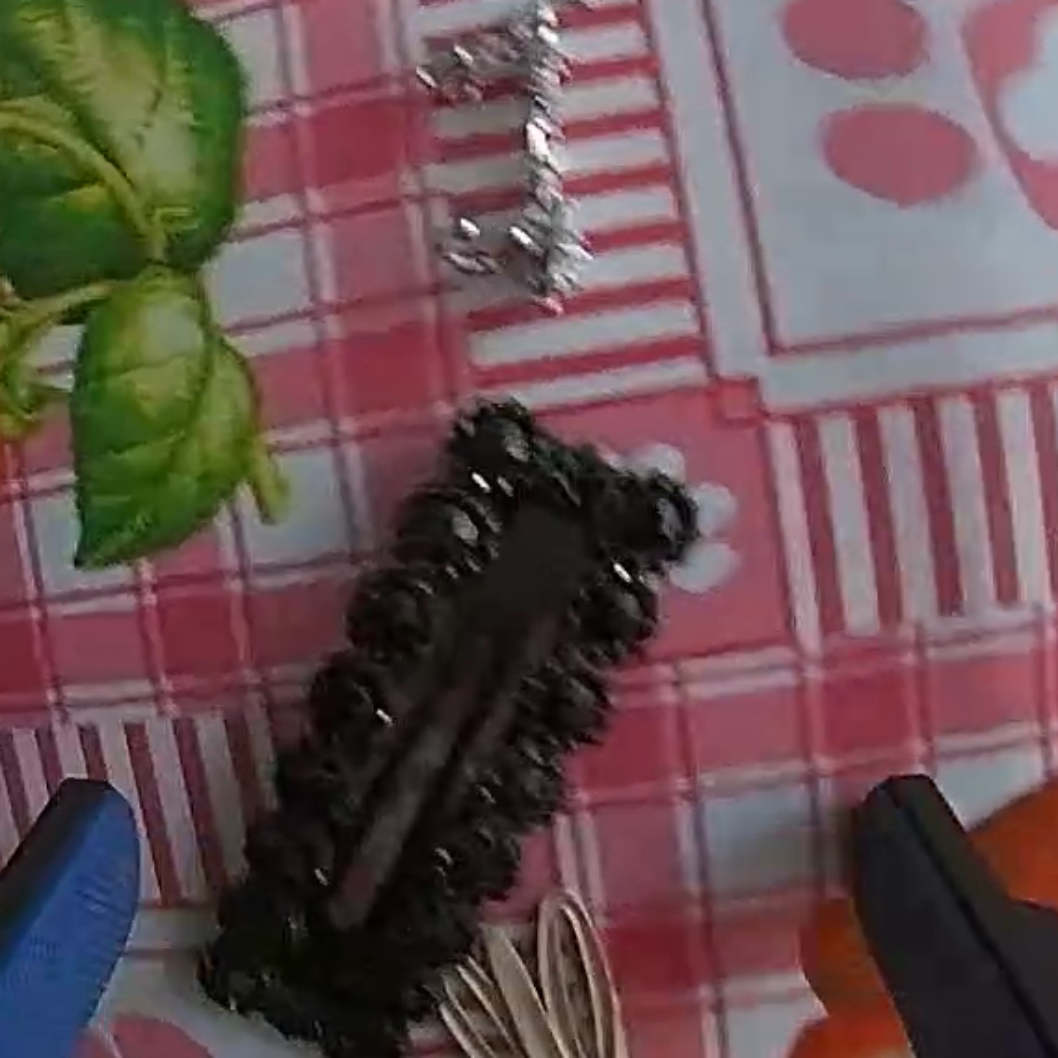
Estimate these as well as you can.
How far back from the lens is the black beaded hair clip seen at (495, 629)? No need to be exact. Tell me briefly.
118 millimeters.

Hey, how wide's the black beaded hair clip seen at (495, 629)? No need to be exact. Tell me briefly.
29 millimeters

